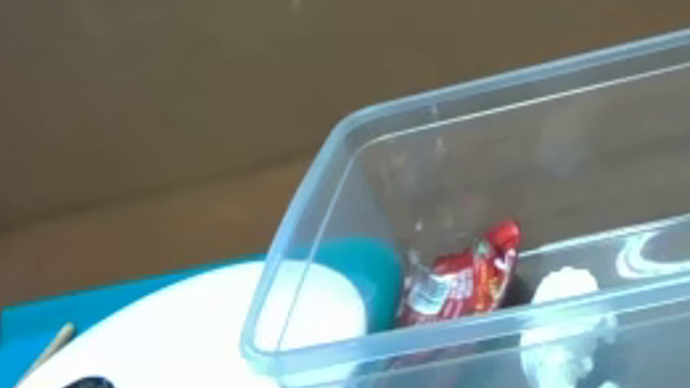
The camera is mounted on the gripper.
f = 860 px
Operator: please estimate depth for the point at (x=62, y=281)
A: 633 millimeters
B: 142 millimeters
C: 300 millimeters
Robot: A
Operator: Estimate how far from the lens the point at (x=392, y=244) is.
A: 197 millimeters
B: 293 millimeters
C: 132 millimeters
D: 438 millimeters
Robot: D
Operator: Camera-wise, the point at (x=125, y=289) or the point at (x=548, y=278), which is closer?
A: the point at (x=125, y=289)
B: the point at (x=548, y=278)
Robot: B
